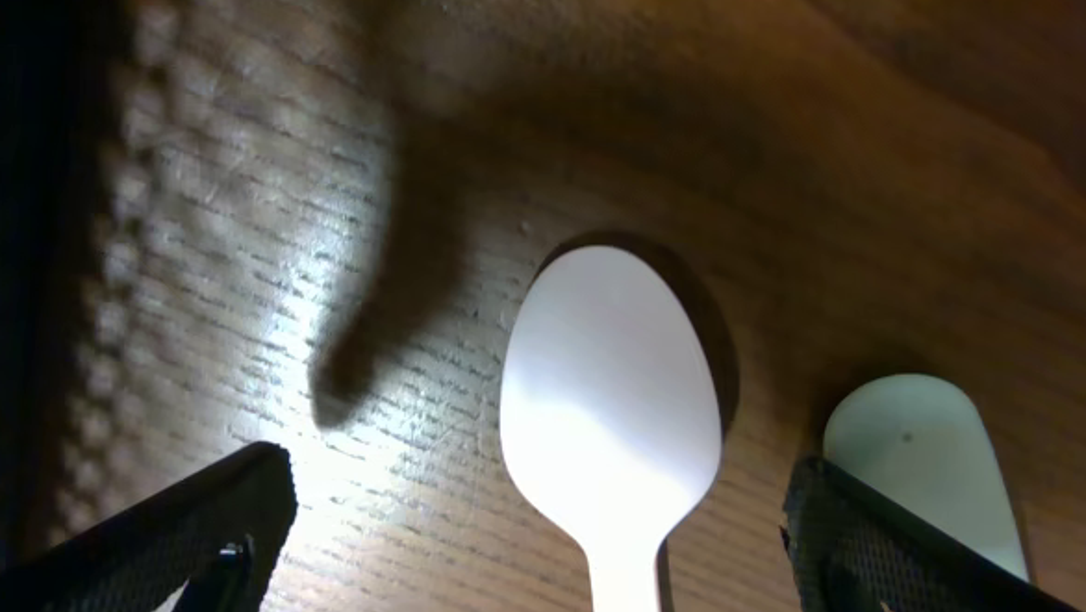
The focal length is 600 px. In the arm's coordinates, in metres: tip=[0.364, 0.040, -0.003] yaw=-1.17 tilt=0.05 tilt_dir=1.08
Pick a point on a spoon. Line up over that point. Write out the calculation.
Spoon: at (610, 416)
Spot straight below the gripper: (533, 480)
Offset right in the image ≈ 0.011 m
Offset up in the image ≈ 0.013 m
Image right, in the arm's axes = (cos(yaw), sin(yaw)) = (cos(-1.17), sin(-1.17)) = (0.390, -0.921)
Image up, in the arm's axes = (-sin(yaw), cos(yaw)) = (0.921, 0.390)
Move = offset right × image right + offset up × image up = 0.011 × (0.390, -0.921) + 0.013 × (0.921, 0.390) = (0.016, -0.005) m
New position = tip + move = (0.364, 0.040) + (0.016, -0.005) = (0.380, 0.035) m
Distance to move = √(0.016² + (-0.005)²) = 0.017 m
Lined up to begin with (within 0.02 m)? 0.017 < 0.02, so yes
